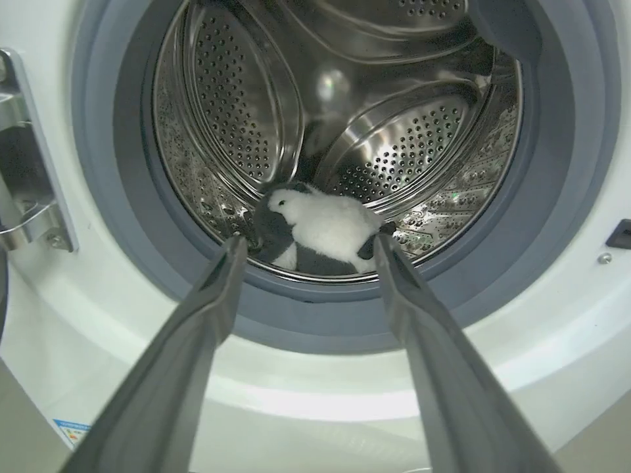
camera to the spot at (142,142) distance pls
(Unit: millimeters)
248

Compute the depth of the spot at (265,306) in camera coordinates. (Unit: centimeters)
31

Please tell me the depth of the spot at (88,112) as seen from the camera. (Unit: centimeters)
18

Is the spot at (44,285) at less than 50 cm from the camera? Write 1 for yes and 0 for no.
1

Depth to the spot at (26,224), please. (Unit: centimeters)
21

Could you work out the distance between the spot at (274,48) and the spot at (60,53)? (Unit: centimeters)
39

